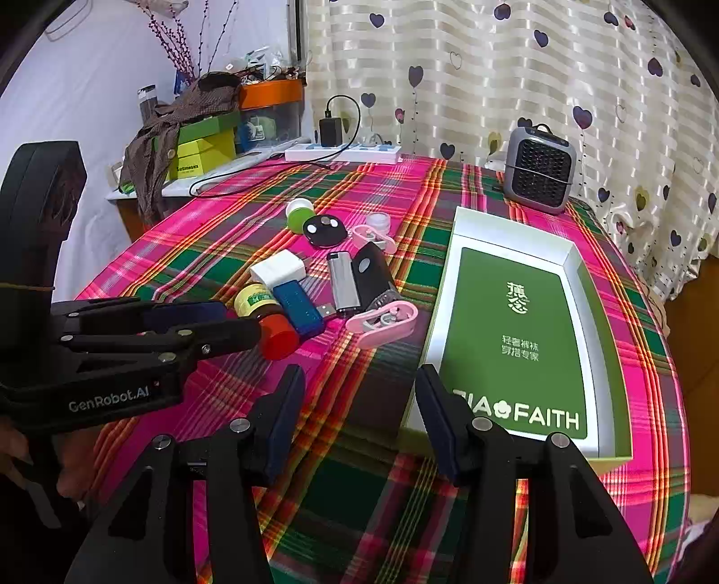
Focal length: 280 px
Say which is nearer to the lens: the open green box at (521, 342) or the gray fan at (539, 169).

The open green box is closest.

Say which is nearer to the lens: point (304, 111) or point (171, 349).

Point (171, 349) is closest.

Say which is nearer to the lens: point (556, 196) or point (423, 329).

Point (423, 329) is closest.

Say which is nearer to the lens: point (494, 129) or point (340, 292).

Point (340, 292) is closest.

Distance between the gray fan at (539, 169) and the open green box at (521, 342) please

That's roughly 31.7 cm.

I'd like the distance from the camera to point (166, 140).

It's about 48.2 cm away.

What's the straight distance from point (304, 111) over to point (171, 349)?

The distance is about 94.1 cm.

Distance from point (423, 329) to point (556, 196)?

Around 35.5 cm.

